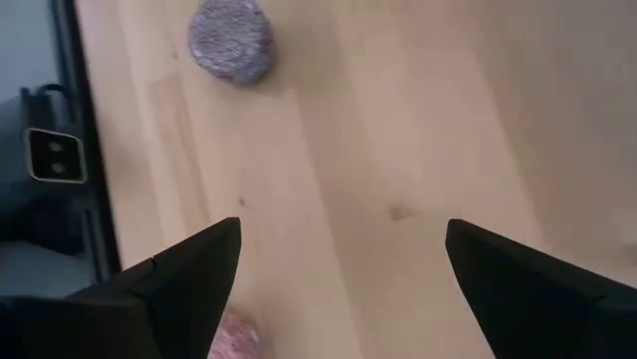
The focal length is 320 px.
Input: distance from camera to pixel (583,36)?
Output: 8.6 inches
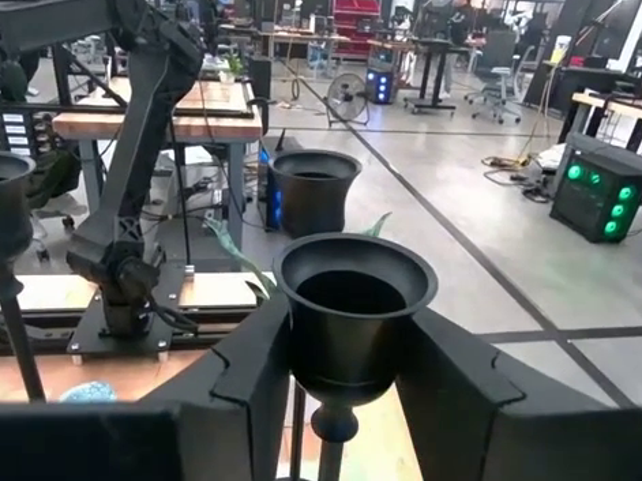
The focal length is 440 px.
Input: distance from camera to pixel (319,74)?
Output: 217.2 inches
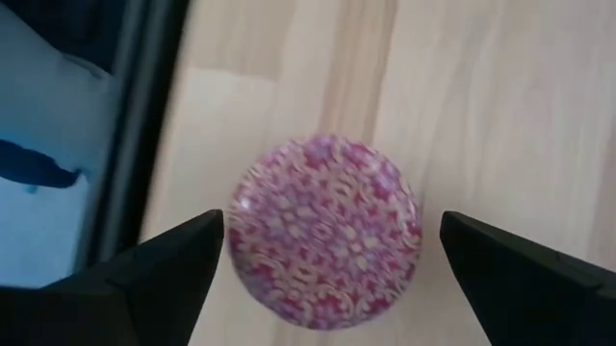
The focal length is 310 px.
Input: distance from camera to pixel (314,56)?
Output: 5.3 inches
